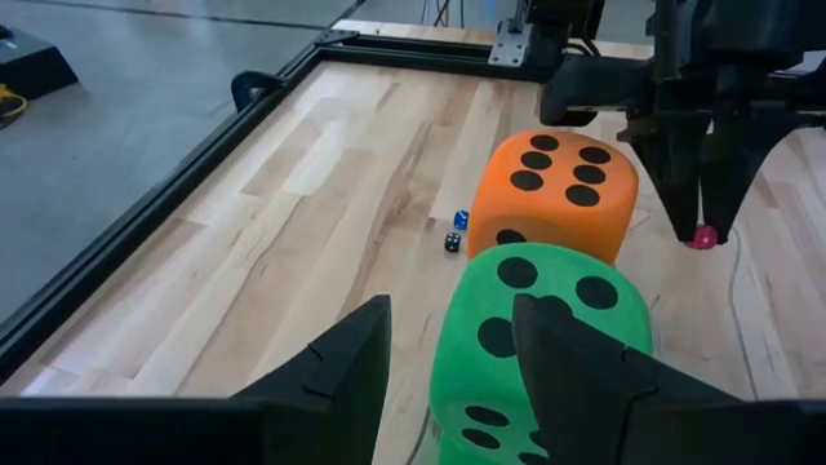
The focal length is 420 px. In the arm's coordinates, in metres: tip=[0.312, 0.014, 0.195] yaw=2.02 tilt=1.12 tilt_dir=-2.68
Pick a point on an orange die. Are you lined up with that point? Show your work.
Orange die: at (555, 198)
Where the gripper would land, going straight down: (449, 395)
Error right in the image ~ 0.058 m
Error up in the image ~ 0.097 m
Image right, in the arm's axes = (cos(yaw), sin(yaw)) = (cos(2.02), sin(2.02)) = (-0.434, 0.901)
Image up, in the arm's axes = (-sin(yaw), cos(yaw)) = (-0.901, -0.434)
Move = error right * image right + error up * image up = 0.058 * (-0.434, 0.901) + 0.097 * (-0.901, -0.434) = (-0.113, 0.010) m
Target = tip + move = (0.312, 0.014) + (-0.113, 0.010) = (0.199, 0.024) m
Length of the move = sqrt((-0.113)**2 + 0.010**2) = 0.113 m
Lined up (within 0.02 m)? 0.113 >= 0.02, so no
